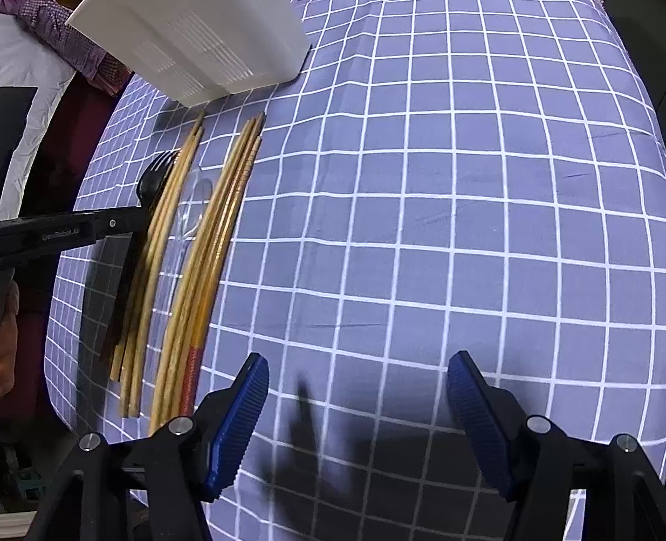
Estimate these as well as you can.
Estimate depth: pixel <396, 234>.
about 0.160 m
Estimate depth: the blue-grey checked cloth at <463, 192>.
about 0.151 m
Estimate depth: pixel <400, 449>.
about 0.135 m
Estimate depth: pixel <118, 166>.
about 0.307 m
Estimate depth: pixel <460, 256>.
about 0.145 m
Estimate depth: pixel <542, 108>.
about 0.142 m
